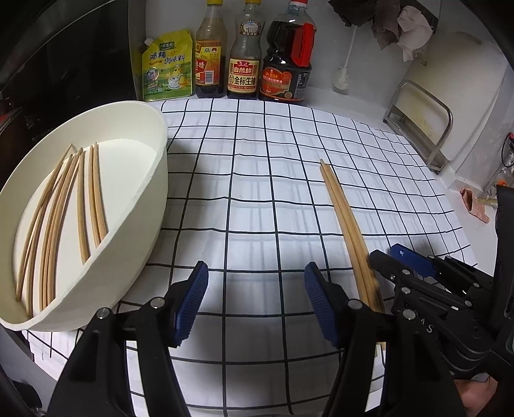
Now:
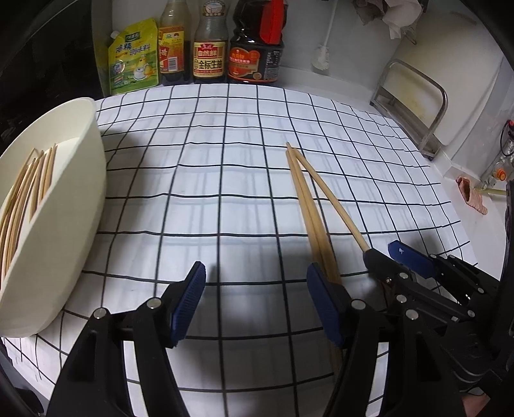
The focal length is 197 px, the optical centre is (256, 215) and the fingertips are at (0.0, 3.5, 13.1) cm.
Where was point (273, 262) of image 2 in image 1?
[318, 255]
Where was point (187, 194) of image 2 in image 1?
[244, 199]
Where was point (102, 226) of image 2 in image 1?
[164, 223]
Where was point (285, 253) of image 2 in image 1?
[327, 248]
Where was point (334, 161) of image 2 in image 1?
[358, 176]
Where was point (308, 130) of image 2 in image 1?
[334, 147]
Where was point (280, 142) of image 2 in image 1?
[314, 158]
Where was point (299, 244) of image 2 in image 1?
[338, 241]
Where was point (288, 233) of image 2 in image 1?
[328, 232]
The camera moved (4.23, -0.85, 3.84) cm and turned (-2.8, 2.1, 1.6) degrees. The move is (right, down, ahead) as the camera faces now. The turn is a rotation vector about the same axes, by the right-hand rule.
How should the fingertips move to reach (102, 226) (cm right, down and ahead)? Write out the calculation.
In image 1: (164, 223)
Lens distortion: too large to triangulate
Depth ≈ 14.0 cm
Right of the camera ≈ -14.1 cm
Down from the camera ≈ 1.0 cm
Offset = (right, down, depth) - fingertips = (-14.1, 1.0, 14.0) - (0.0, 3.5, 13.1) = (-14.1, -2.5, 0.9) cm
Would the fingertips close on that exact spot? no
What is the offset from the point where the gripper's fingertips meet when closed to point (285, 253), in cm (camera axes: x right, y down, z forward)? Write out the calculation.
In image 1: (327, 248)
Lens distortion: too large to triangulate
Depth ≈ 15.2 cm
Right of the camera = (x - centre x) × depth / focal length = (285 - 256) × 15.2 / 197 = 2.2 cm
Down from the camera = (y - centre y) × depth / focal length = (253 - 215) × 15.2 / 197 = 2.9 cm
Offset = (right, down, depth) - fingertips = (2.2, 2.9, 15.2) - (0.0, 3.5, 13.1) = (2.2, -0.6, 2.1) cm
Would the fingertips close on that exact spot? no
